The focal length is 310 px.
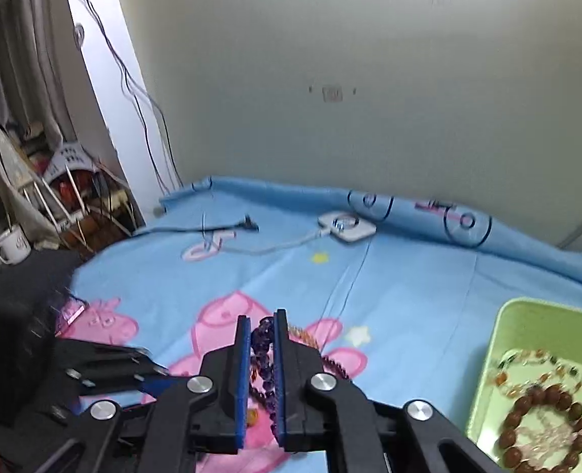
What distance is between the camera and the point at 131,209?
791 mm

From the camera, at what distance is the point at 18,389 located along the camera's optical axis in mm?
85

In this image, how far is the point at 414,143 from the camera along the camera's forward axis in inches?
15.30

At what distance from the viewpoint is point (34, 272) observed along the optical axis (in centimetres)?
11.2

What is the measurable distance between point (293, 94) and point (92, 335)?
1.588 ft

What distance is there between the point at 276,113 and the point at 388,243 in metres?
0.289

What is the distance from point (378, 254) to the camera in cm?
41.5

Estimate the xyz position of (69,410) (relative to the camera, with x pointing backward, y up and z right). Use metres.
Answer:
(-0.119, -0.095, -0.119)

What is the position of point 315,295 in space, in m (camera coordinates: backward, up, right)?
(-0.370, -0.070, 0.030)

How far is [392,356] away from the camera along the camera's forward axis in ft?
0.895

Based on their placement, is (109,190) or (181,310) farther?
(109,190)

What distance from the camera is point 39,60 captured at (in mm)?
660

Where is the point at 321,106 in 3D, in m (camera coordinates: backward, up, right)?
(-0.450, 0.200, 0.050)

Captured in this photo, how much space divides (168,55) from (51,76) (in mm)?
543

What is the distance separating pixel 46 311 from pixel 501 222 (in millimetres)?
465

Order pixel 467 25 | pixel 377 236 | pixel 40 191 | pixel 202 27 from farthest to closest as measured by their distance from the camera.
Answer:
pixel 40 191 > pixel 202 27 > pixel 377 236 > pixel 467 25

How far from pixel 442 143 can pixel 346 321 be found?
0.255 metres

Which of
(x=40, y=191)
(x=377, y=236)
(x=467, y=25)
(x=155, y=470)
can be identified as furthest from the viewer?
(x=40, y=191)

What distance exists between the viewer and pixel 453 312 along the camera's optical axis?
298 mm

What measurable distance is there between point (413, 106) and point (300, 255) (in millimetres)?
260

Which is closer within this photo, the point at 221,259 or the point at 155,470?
the point at 155,470

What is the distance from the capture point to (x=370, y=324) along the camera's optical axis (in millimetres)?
315

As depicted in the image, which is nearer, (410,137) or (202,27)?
(410,137)
